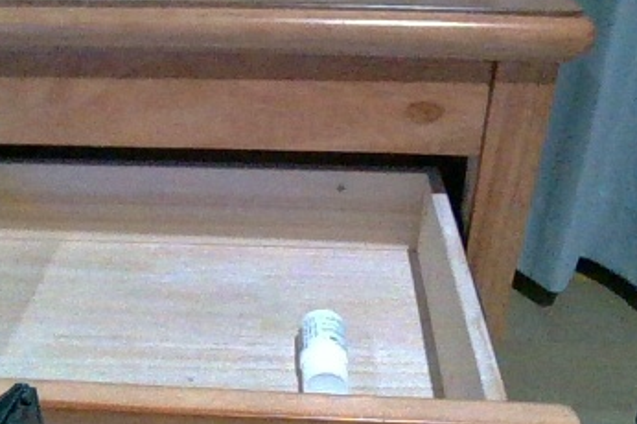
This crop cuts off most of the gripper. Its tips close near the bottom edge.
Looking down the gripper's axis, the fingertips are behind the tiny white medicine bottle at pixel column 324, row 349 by 9.2 in.
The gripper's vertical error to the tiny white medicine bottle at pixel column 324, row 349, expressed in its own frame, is 6.7 in down.
